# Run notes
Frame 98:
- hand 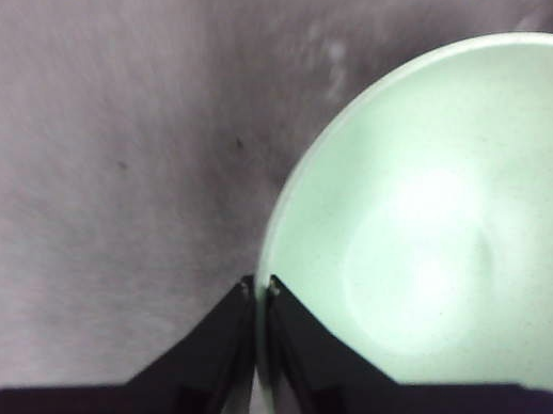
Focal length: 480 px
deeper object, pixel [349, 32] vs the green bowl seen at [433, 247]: pixel [349, 32]
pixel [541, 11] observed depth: 0.299 meters
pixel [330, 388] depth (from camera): 0.068 meters
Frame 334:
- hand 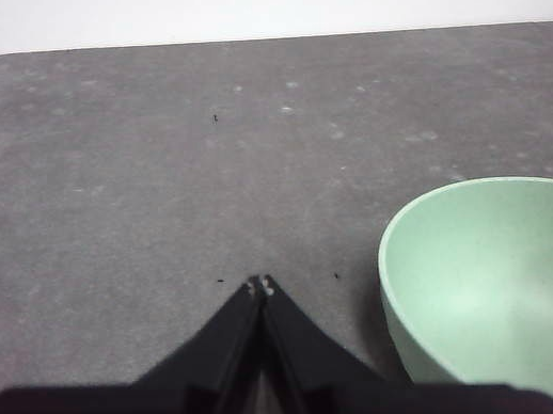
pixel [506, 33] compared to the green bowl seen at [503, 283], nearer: the green bowl seen at [503, 283]
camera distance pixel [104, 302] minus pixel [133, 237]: -0.051 meters
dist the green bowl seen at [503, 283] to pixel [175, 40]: 0.625 meters
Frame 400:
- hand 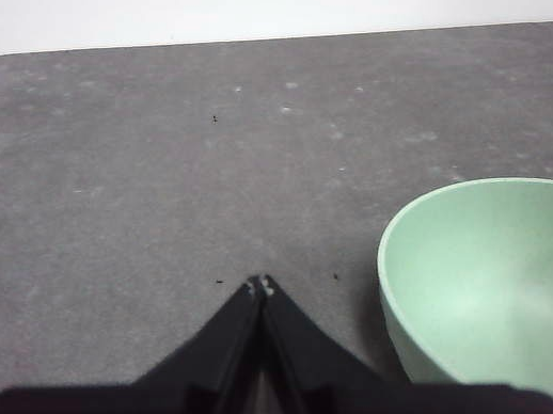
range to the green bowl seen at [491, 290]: 0.272 meters
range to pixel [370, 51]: 0.686 meters
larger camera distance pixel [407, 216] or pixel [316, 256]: pixel [316, 256]
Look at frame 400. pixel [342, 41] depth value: 0.730 meters
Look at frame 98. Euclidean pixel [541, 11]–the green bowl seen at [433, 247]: 0.206 meters
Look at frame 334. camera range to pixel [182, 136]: 0.478 meters
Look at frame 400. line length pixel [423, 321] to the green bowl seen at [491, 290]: 0.053 meters
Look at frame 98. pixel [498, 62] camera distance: 0.148 meters
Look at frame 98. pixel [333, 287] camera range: 0.176 meters
